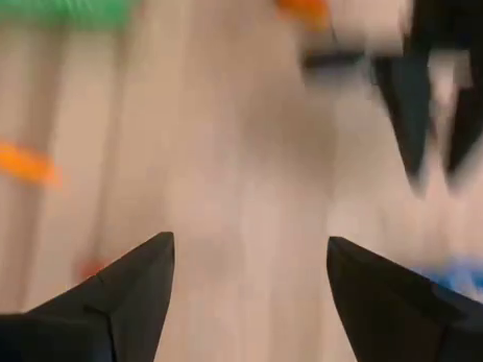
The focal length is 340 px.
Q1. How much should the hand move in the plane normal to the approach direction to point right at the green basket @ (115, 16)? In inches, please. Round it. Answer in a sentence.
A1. Move the gripper 4 in to the left and 4 in up.

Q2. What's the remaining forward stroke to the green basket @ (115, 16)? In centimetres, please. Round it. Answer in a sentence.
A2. The approach depth from the fingertips to the green basket @ (115, 16) is about 20 cm.

